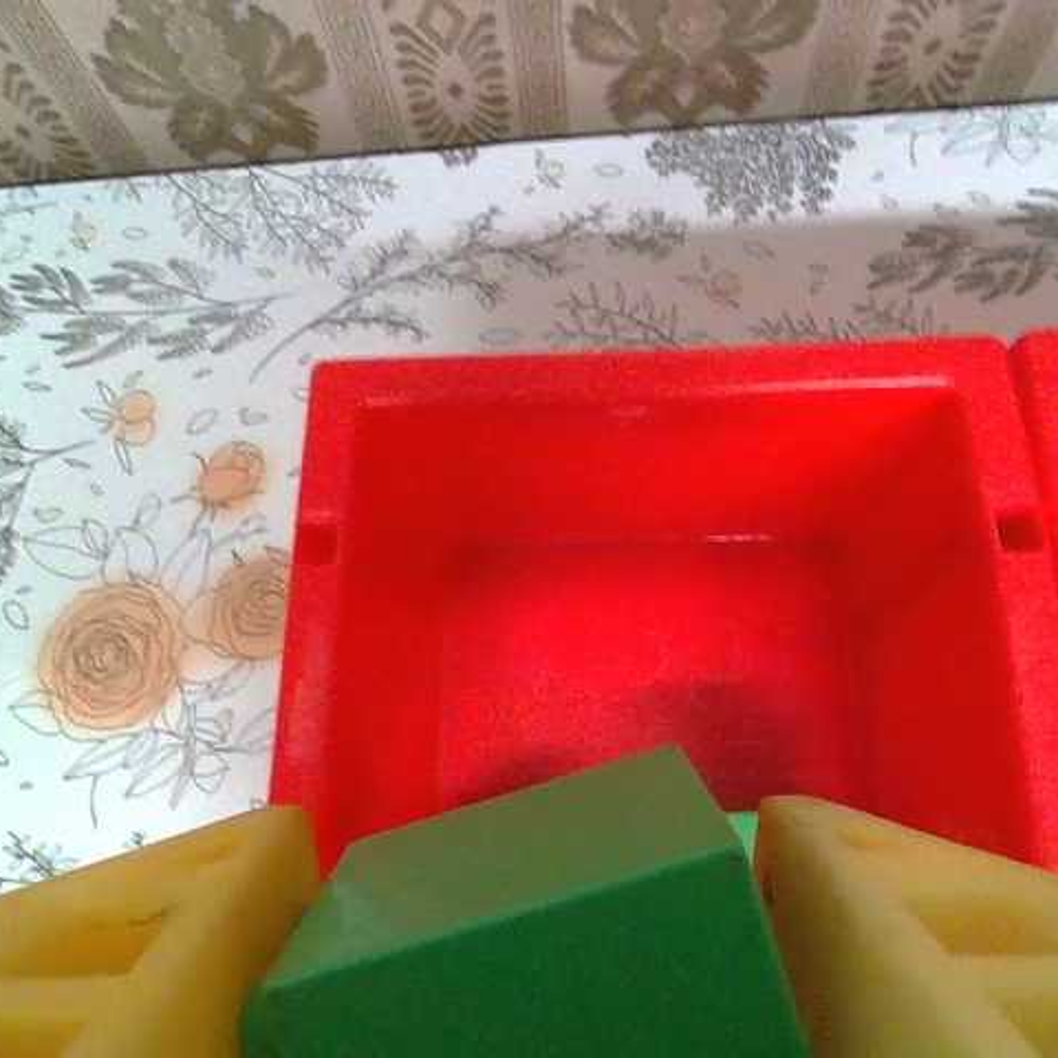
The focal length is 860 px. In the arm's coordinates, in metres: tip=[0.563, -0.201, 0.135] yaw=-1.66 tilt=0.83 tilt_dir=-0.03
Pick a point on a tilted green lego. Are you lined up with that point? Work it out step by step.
Tilted green lego: at (536, 913)
Where the gripper would land if it went straight down: (537, 844)
Gap right in the picture ≈ 0.002 m
Gap up in the picture ≈ -0.006 m
Picture right, in the arm's axes = (cos(yaw), sin(yaw)) = (cos(-1.66), sin(-1.66)) = (-0.089, -0.996)
Picture up, in the arm's axes = (-sin(yaw), cos(yaw)) = (0.996, -0.089)
Move = gap right × picture right + gap up × picture up = 0.002 × (-0.089, -0.996) + (-0.006) × (0.996, -0.089) = (-0.006, -0.001) m
Goal = tip + move = (0.563, -0.201) + (-0.006, -0.001) = (0.557, -0.202) m
Length of the move = √((-0.006)² + (-0.001)²) = 0.006 m
Lined up (within 0.02 m)? 0.006 < 0.02, so yes
